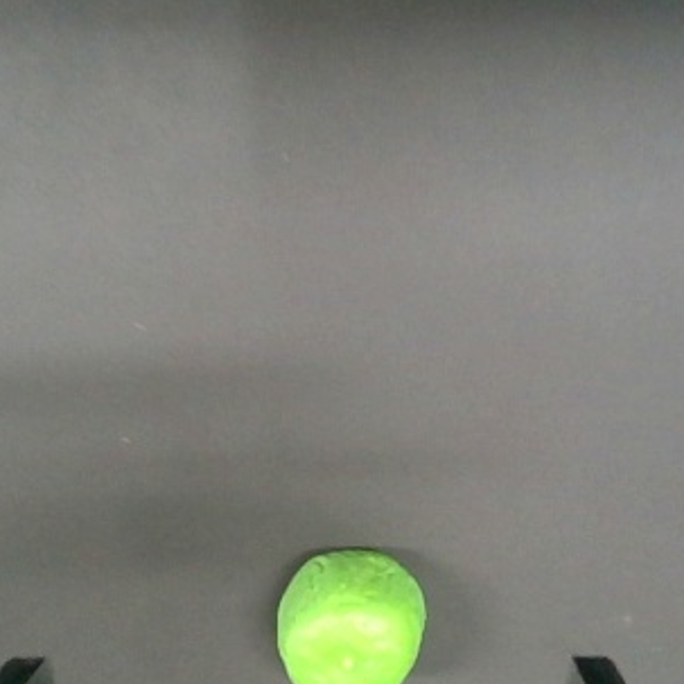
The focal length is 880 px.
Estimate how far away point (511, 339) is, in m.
0.452
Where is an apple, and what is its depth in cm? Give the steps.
Pixel: (353, 626)
Edges: (276, 629), (423, 629)
Span in pixels = 423 − 276 = 147 px
True span ≈ 7.4 cm
Distance from the camera = focal length × true span / span in pixels = 880 × 7.4 / 147 = 44.3 cm
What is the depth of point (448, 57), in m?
0.423
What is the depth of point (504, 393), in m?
0.459
